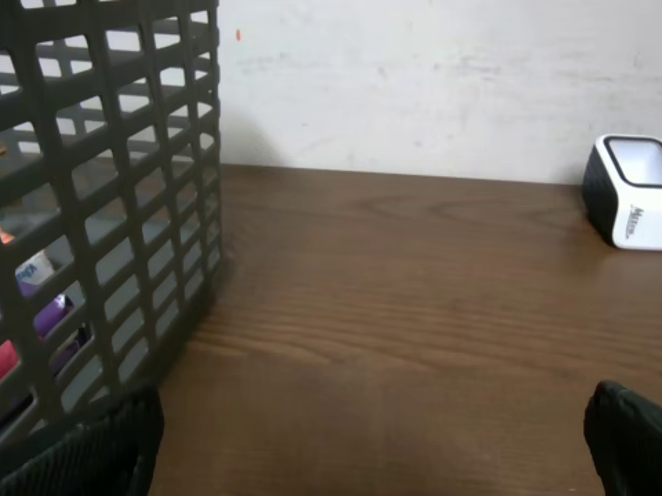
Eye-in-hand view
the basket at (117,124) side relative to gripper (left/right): Left.
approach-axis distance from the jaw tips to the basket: 128 mm.
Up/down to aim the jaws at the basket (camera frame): Up.
